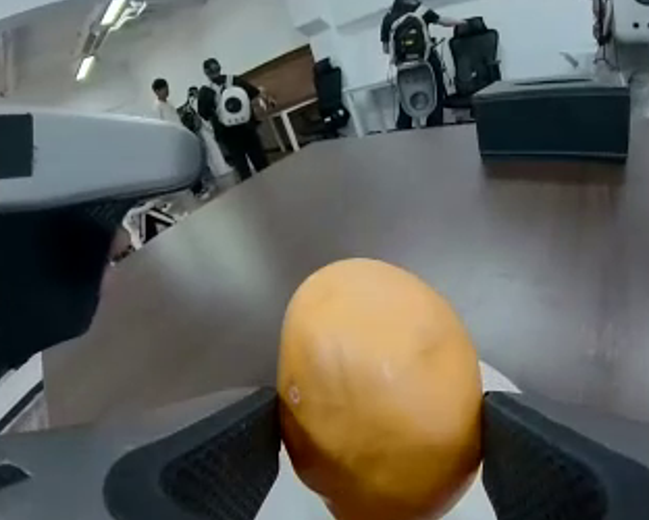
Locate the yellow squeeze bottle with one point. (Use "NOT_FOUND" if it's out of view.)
NOT_FOUND
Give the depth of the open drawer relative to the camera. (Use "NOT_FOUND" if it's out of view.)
NOT_FOUND
Point to the black box, then give the depth in inches. (Use "NOT_FOUND" if it's out of view.)
(x=552, y=119), 13.0 inches
